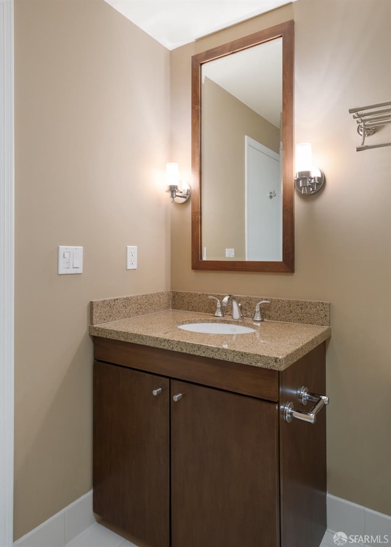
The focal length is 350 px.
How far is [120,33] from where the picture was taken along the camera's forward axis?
67.4 inches

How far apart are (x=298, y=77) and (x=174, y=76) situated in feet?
2.46

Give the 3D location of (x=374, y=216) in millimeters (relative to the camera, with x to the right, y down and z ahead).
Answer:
(728, -231, 1438)

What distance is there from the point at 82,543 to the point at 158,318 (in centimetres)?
99

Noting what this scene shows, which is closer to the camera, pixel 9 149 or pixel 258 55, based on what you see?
pixel 9 149

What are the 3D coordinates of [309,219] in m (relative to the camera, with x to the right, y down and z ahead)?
(0.51, -0.24, 1.59)

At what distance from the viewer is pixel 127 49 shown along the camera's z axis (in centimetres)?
175

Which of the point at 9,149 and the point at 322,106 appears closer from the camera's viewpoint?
the point at 9,149

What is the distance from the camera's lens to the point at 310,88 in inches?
62.2

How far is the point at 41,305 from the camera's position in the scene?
54.4 inches

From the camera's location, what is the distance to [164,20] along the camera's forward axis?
178 cm

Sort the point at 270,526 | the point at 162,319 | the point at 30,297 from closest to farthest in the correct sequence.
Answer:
the point at 270,526, the point at 30,297, the point at 162,319

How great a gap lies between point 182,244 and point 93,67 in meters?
0.94

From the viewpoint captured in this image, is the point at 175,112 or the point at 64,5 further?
the point at 175,112

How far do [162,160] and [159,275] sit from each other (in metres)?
0.64

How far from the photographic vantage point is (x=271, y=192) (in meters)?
1.69

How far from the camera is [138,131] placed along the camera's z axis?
71.4 inches

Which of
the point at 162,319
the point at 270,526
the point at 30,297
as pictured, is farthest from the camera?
the point at 162,319

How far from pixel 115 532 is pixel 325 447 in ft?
3.24

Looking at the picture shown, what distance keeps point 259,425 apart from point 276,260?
31.5 inches

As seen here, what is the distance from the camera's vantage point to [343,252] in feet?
4.94

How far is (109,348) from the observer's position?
152 centimetres

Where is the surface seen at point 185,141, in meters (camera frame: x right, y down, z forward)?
(-0.06, -0.74, 1.97)
